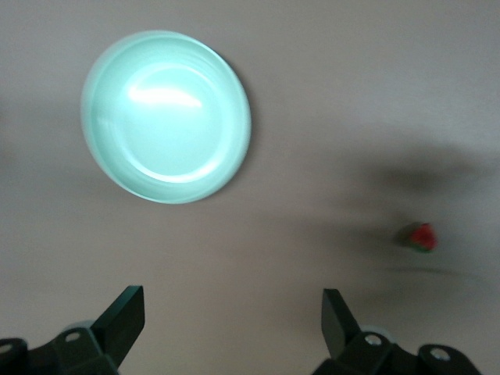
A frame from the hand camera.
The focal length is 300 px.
Operator: What is the depth gap between the gripper fingertips and the strawberry at [422, 237], along the approach direction only (meters)?
Robot: 0.225
Operator: Should the hand be moved left or right to match up with the strawberry at [422, 237]?
Robot: right
